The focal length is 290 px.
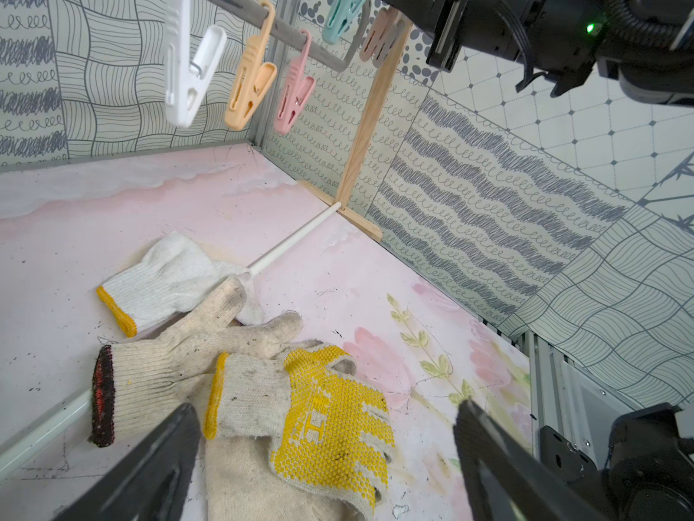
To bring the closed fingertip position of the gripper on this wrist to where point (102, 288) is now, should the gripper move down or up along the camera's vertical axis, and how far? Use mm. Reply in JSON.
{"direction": "up", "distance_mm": 22}

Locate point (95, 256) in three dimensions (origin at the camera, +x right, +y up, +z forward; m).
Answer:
(-0.284, 0.004, 0.308)

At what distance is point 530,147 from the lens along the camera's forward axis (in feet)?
1.62

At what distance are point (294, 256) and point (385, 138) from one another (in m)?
0.31

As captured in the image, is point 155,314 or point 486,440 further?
point 155,314

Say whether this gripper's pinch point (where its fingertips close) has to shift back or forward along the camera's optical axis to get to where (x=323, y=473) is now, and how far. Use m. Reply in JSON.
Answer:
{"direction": "forward", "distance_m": 0.152}

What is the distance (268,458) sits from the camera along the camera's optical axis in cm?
23.9

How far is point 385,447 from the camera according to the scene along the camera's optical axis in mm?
282

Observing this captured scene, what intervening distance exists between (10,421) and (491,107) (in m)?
0.67

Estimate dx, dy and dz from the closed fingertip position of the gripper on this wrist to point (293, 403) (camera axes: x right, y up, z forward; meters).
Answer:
(-0.042, -0.072, 0.166)

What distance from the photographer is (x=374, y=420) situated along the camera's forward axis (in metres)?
0.29

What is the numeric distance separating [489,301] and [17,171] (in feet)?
2.58

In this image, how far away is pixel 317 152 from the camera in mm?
680

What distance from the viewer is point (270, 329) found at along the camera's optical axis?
33.7 cm

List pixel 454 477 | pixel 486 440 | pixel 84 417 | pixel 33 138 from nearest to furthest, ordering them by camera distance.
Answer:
pixel 486 440 < pixel 84 417 < pixel 454 477 < pixel 33 138

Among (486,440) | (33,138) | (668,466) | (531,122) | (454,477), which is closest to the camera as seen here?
(486,440)

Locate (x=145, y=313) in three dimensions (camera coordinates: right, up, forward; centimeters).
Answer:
(-19.5, -4.8, 26.9)

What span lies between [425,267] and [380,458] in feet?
1.46

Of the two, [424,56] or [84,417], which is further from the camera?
[424,56]

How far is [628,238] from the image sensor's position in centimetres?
48.5

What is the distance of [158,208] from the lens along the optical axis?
400mm

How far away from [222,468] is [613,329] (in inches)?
25.33

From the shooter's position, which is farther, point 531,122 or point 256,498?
point 531,122

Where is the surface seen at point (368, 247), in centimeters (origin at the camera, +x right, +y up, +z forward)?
(3.9, 2.5, 56.9)

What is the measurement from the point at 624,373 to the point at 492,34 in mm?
606

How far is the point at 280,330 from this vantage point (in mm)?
343

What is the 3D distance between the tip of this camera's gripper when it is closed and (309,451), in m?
0.19
